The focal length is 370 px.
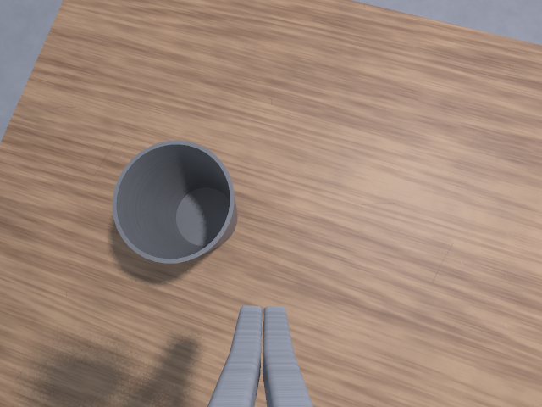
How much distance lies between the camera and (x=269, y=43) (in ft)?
1.23

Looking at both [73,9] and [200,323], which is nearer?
[200,323]

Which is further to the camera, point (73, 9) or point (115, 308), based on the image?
point (73, 9)

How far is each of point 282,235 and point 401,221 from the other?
0.358ft

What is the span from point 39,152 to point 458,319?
42.7cm

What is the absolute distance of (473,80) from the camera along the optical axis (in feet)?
1.15

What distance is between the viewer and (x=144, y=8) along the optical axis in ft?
1.28

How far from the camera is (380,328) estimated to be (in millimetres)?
322

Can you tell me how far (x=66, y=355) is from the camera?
13.33 inches

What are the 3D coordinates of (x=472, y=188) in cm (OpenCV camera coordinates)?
(18.3, -1.3, 33.5)

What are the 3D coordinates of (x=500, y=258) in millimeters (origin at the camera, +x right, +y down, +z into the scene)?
(201, 48, 324)

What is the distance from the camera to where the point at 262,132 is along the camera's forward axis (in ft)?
1.18

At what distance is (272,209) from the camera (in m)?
0.35

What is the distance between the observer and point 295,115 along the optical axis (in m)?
0.36

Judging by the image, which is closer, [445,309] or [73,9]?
[445,309]

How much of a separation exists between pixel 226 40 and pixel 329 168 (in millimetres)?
170

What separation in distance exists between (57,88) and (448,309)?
1.428 ft

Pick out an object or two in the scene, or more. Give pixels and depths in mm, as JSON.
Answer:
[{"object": "cup", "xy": [174, 202], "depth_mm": 341}]
